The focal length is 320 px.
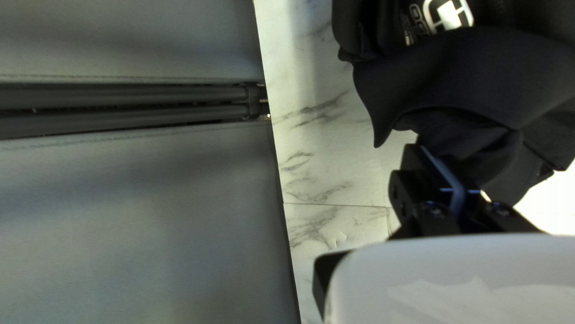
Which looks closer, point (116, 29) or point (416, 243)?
point (416, 243)

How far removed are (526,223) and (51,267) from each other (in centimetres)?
34.5

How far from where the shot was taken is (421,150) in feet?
0.460

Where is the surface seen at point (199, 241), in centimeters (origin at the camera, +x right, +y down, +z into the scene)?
(-10.8, 8.6, 39.1)

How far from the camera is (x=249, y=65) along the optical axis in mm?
448

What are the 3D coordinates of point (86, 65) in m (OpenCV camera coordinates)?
(-0.189, -0.098, 0.303)

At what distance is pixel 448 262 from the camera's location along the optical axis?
7.1cm

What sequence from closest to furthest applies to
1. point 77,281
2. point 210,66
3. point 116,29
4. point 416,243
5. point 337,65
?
point 416,243
point 77,281
point 116,29
point 337,65
point 210,66

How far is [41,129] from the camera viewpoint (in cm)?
28.0

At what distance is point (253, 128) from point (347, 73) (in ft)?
0.507

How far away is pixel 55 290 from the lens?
28.7cm

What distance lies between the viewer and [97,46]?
12.27 inches

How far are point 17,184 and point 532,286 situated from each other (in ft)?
1.129

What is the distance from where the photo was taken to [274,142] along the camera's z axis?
46.2 centimetres

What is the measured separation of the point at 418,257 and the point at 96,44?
350 millimetres

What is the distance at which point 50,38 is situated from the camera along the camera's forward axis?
0.286 meters

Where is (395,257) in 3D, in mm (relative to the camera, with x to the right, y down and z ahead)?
(24, 20, 73)

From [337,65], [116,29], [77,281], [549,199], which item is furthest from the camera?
[337,65]

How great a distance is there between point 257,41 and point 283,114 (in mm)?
111

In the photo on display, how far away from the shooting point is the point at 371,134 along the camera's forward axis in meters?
0.367

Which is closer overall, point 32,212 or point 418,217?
point 418,217

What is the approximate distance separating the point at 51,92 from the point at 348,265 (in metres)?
0.315

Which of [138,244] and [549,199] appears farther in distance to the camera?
[138,244]
